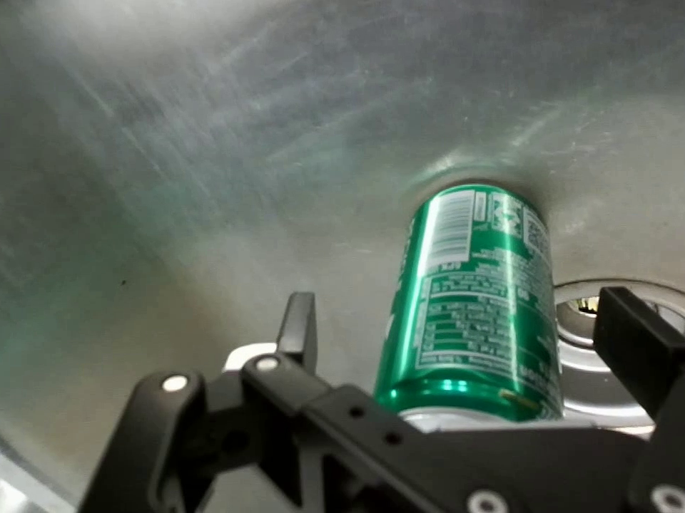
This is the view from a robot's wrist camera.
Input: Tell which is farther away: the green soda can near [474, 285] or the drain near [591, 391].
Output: the drain
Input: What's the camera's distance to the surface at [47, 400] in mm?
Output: 172mm
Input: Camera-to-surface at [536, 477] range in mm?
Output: 84mm
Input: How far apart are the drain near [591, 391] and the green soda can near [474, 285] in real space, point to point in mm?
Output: 150mm
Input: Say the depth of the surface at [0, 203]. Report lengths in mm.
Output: 163mm
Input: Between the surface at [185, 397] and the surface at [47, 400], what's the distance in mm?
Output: 96mm
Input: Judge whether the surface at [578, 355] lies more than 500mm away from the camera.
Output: no
